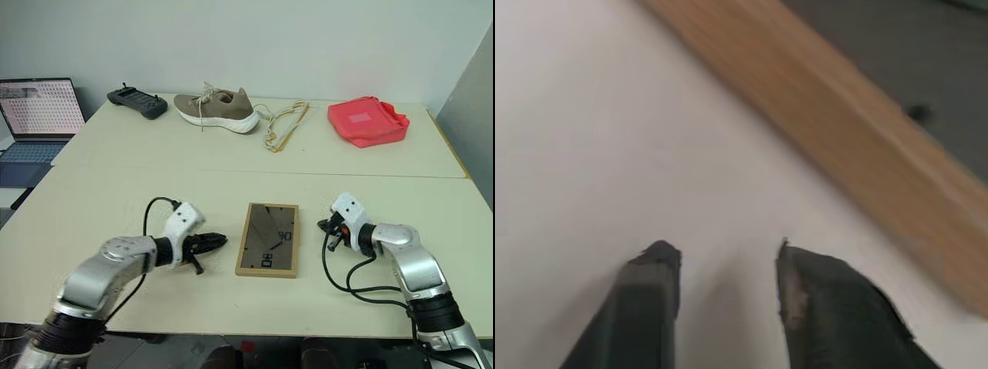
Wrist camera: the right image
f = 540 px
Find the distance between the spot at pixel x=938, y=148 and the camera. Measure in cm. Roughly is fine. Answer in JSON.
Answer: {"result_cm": 12}
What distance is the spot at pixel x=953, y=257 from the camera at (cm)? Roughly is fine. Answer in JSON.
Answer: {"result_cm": 13}
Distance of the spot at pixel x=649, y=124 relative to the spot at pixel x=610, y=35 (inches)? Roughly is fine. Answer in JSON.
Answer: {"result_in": 1}
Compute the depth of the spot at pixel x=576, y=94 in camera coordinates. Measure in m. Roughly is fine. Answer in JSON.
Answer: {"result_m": 0.12}
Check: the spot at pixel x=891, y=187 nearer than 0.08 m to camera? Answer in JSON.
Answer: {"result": false}
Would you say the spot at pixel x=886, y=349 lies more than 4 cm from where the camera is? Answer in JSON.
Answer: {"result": true}
